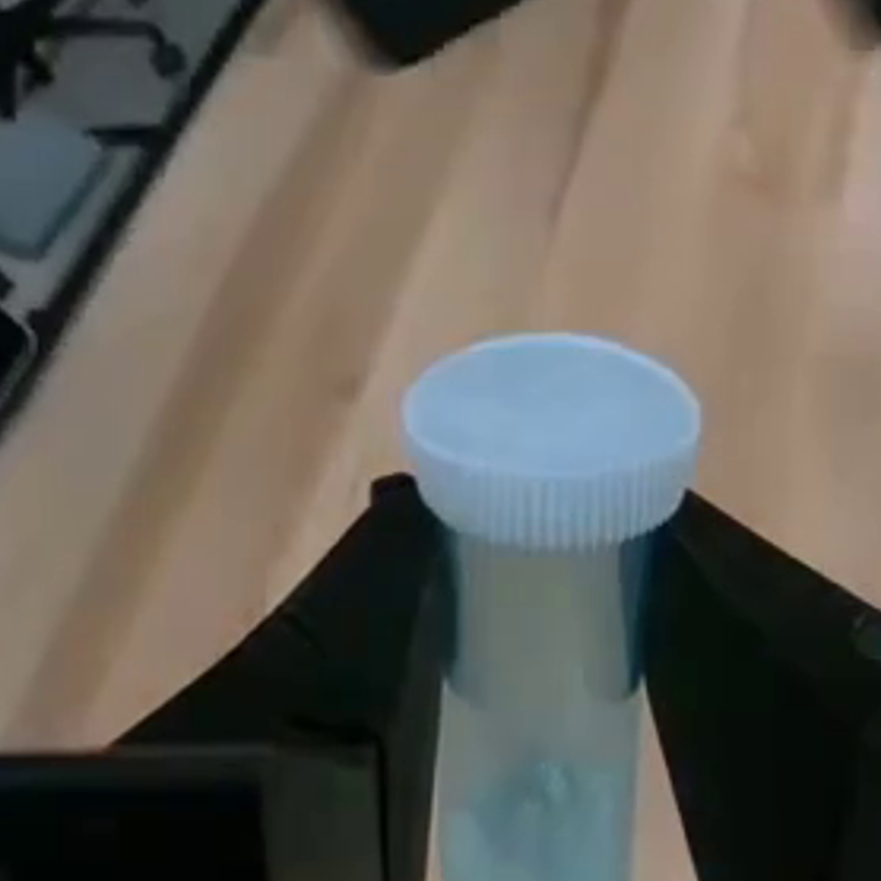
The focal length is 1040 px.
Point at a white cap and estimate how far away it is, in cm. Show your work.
Location: (549, 416)
Opposite edges: (407, 440), (698, 440)
Span in pixels = 698 − 407 = 291 px
Physical span ≈ 2.4 cm
Depth = focal length × physical span / span in pixels = 1040 × 2.4 / 291 = 8.6 cm
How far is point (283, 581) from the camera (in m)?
0.29
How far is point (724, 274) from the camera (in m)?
0.30
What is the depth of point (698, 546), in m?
0.09
